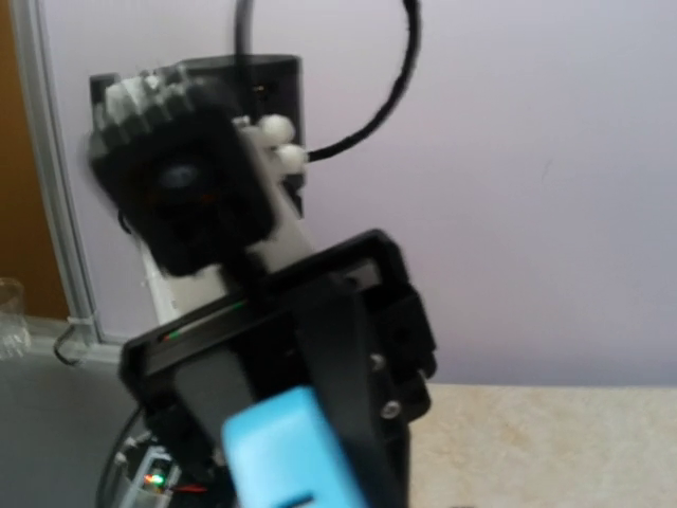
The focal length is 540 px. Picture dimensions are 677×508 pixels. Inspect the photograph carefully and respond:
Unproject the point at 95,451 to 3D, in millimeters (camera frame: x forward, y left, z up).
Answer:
(589, 283, -234)

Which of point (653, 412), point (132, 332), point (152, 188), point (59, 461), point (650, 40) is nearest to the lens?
point (152, 188)

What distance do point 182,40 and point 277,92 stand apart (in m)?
0.43

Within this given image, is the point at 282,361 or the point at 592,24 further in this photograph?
the point at 592,24

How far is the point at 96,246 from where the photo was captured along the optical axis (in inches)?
28.20

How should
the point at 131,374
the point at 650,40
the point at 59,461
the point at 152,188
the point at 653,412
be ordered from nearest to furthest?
the point at 152,188 → the point at 131,374 → the point at 650,40 → the point at 59,461 → the point at 653,412

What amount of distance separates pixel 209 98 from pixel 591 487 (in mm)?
610

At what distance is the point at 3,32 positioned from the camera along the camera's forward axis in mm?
600

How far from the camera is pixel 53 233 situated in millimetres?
695

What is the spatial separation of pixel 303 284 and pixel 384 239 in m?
0.03

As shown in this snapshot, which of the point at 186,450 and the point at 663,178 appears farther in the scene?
the point at 663,178

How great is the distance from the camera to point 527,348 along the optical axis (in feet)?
2.39

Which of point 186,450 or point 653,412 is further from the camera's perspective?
point 653,412

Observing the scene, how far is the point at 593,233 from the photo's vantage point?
2.096ft

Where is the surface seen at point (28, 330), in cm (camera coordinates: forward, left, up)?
(76.7, 47.4, -11.9)

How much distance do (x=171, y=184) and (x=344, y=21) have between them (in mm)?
490

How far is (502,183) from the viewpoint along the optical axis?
2.042 feet

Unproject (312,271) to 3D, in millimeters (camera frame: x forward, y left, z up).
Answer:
(181, 7, -6)

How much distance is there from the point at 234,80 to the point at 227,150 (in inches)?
3.71

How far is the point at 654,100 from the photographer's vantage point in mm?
555

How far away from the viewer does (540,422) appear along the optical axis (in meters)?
0.64

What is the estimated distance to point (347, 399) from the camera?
0.13 metres

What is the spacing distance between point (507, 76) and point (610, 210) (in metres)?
0.21
